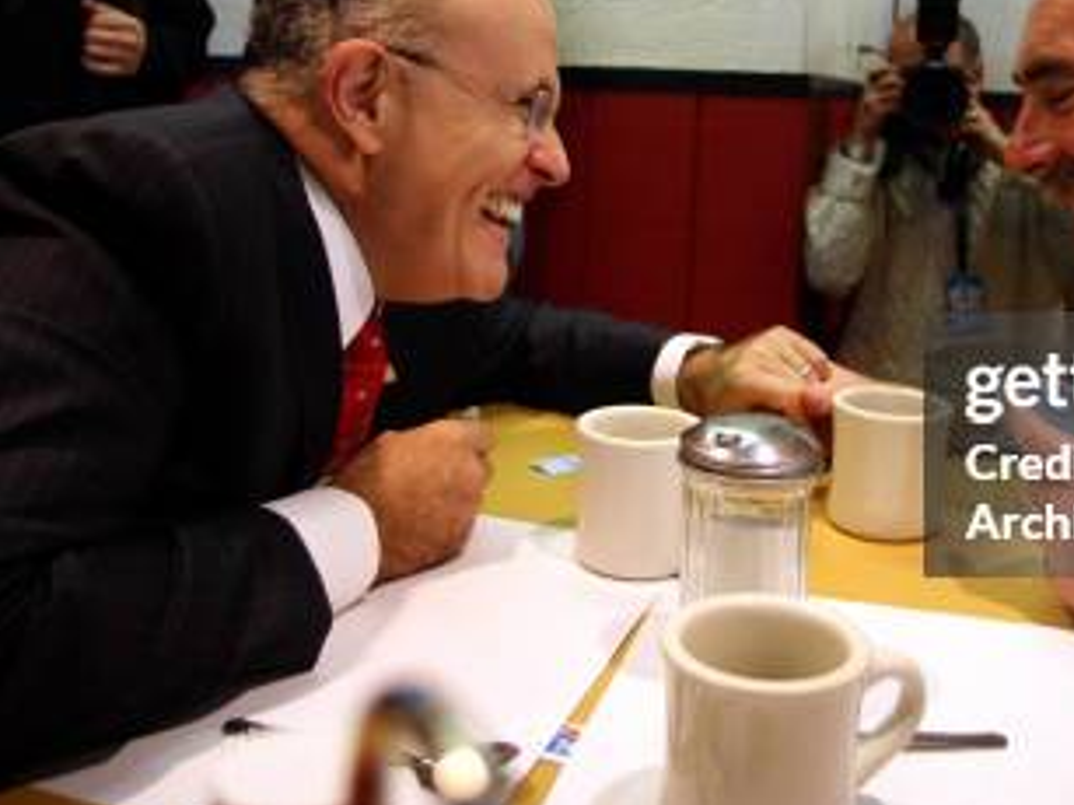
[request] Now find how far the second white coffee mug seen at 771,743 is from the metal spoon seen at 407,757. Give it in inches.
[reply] About 5.6 in, straight-line.
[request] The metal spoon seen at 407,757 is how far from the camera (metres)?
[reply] 0.542 m from the camera.
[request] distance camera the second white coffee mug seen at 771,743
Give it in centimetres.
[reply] About 51.6 cm from the camera.
